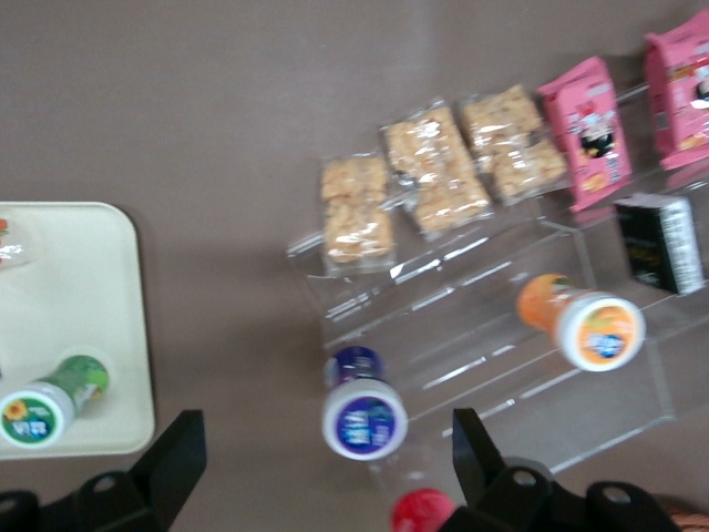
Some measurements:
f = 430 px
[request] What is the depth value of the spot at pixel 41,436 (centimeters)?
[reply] Maybe 36.6 cm.
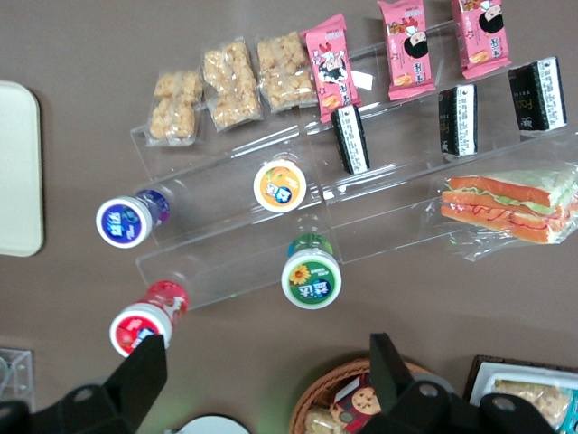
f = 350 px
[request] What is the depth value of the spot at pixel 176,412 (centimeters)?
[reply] Maybe 62.6 cm.
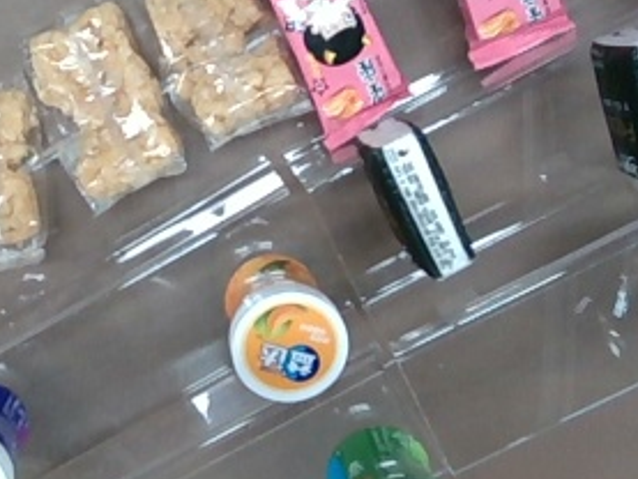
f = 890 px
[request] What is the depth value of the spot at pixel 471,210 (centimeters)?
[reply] Maybe 59.6 cm.
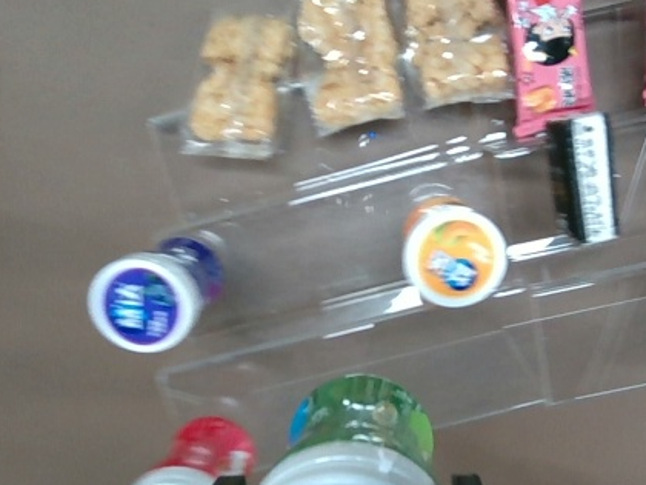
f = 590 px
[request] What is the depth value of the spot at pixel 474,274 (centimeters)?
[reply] Maybe 32.0 cm.
